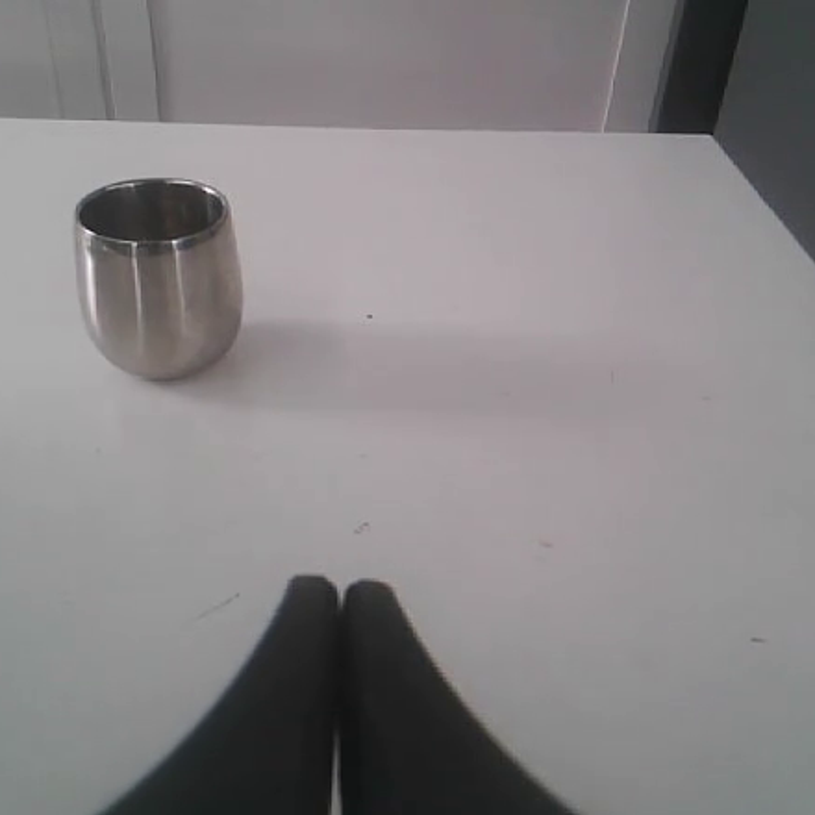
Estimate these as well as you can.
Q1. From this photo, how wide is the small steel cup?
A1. 0.072 m.

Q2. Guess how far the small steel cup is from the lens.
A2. 0.394 m.

